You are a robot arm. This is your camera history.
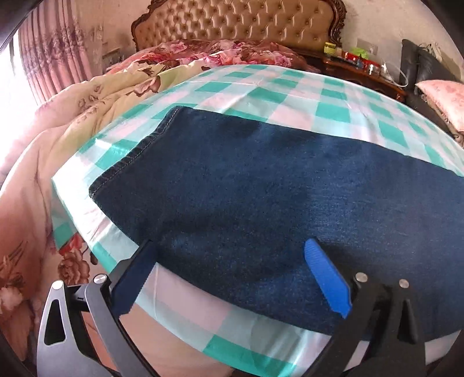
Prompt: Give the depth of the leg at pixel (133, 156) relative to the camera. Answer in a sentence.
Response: It's about 146 mm away.

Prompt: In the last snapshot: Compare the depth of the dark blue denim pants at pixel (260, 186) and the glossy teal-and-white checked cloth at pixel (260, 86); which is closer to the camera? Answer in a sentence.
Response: The dark blue denim pants are nearer.

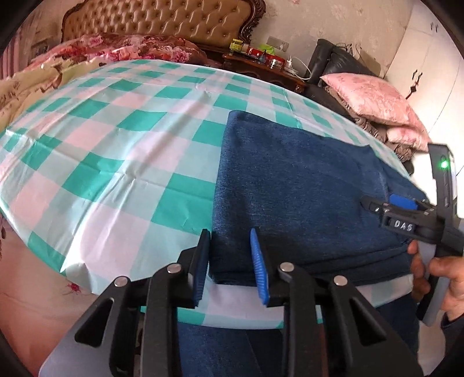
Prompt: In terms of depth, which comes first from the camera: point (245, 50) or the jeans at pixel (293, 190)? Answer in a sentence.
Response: I'd say the jeans at pixel (293, 190).

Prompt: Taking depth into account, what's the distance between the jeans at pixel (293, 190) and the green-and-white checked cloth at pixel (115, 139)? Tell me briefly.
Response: About 210 mm.

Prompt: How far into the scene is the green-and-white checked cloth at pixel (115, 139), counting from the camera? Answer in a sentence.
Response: I'd say 176 mm.

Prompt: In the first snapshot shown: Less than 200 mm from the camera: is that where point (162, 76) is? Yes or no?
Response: No.

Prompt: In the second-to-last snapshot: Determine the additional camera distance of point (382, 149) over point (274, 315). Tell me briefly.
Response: About 65 mm.

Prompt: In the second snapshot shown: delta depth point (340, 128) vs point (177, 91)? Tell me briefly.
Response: 124 mm more distance.

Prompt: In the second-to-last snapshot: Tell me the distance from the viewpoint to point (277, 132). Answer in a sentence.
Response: I'd estimate 172 mm.

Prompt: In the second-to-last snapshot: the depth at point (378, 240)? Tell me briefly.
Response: Estimated at 96 mm.

